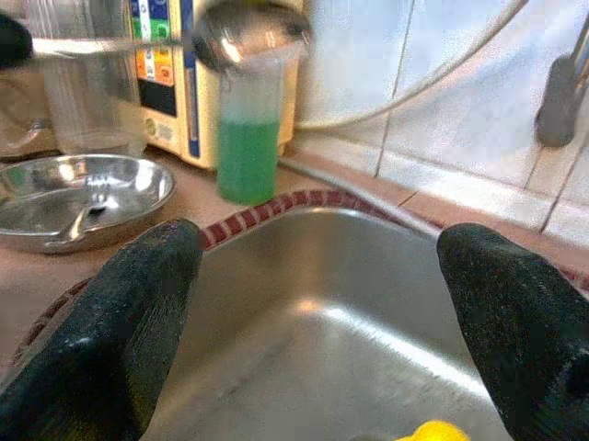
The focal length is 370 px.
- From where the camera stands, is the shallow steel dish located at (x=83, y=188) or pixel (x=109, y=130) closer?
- Looks like the shallow steel dish located at (x=83, y=188).
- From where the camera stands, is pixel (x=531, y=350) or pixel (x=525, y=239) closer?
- Looks like pixel (x=531, y=350).
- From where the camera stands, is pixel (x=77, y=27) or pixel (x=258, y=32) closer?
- Looks like pixel (x=258, y=32).
